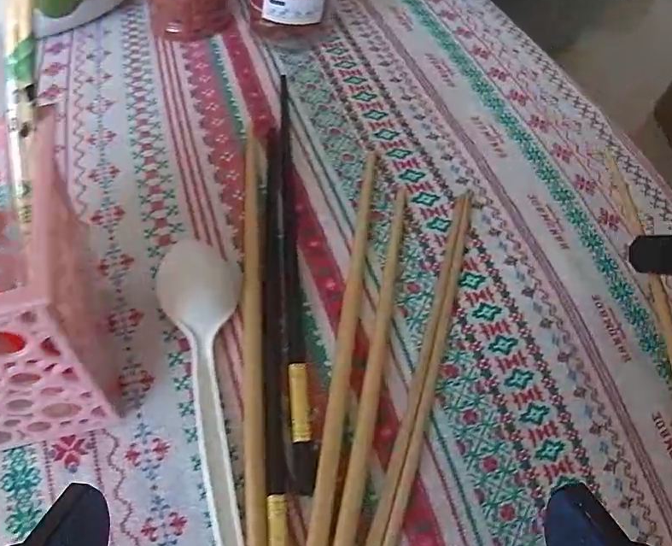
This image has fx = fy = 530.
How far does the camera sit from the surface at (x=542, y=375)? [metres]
0.225
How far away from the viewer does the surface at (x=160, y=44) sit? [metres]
0.328
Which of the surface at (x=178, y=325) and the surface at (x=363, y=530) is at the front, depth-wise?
surface at (x=363, y=530)
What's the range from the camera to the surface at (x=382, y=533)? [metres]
0.174
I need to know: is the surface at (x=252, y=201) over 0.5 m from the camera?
no
